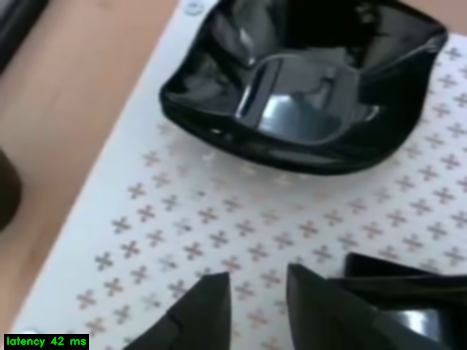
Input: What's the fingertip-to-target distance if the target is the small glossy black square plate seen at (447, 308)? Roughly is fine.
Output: The fingertips are 72 millimeters from the small glossy black square plate seen at (447, 308).
